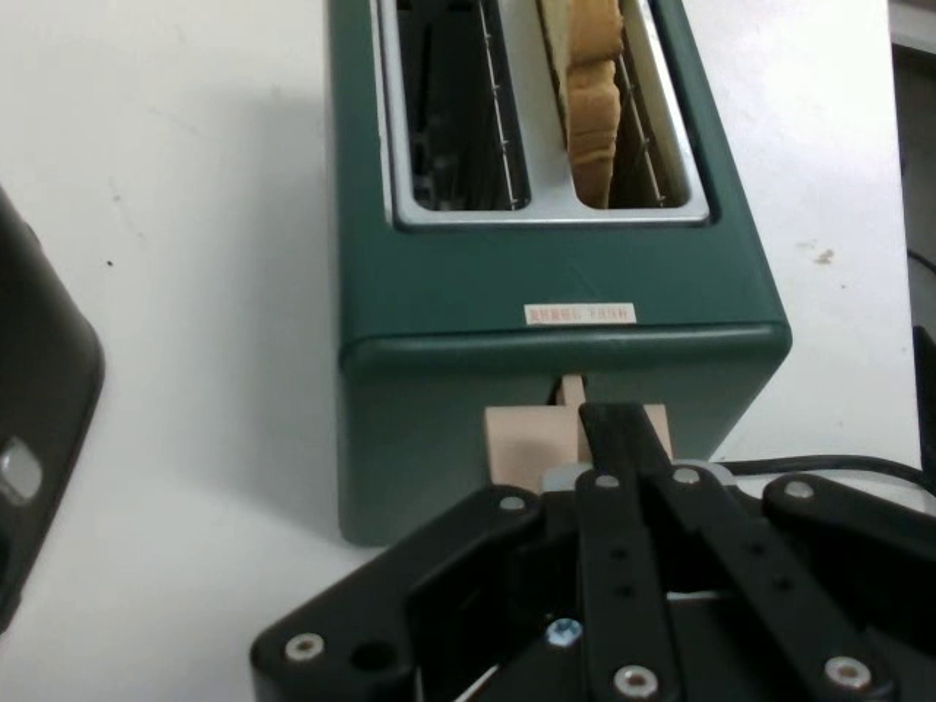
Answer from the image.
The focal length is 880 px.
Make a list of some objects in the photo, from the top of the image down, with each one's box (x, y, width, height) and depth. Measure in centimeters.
- green toaster: [328, 0, 463, 544], 24.3 cm
- bread slice: [540, 0, 83, 209], 24.9 cm
- black plastic object: [0, 190, 104, 442], 34.0 cm
- black plastic object: [252, 405, 684, 297], 10.4 cm

